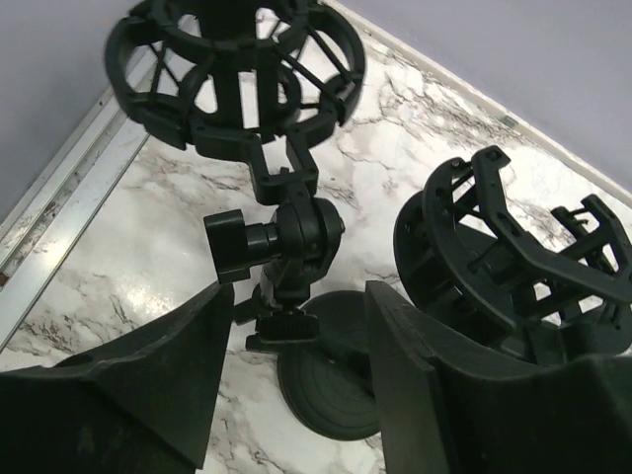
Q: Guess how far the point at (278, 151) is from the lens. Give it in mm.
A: 323 mm
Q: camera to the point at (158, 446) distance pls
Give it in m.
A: 0.079 m
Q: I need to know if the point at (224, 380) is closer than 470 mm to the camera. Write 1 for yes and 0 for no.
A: 1
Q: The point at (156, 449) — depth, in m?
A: 0.078 m
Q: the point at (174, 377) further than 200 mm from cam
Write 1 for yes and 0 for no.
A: 0
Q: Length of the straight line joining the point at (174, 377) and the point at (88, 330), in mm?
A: 206 mm
